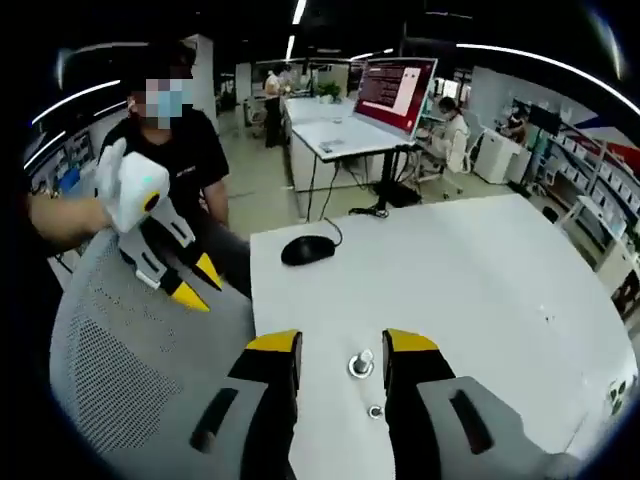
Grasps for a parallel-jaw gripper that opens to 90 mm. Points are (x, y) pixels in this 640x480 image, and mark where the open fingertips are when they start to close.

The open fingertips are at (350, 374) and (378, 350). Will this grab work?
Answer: Yes

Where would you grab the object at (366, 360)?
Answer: [[349, 355], [379, 369]]

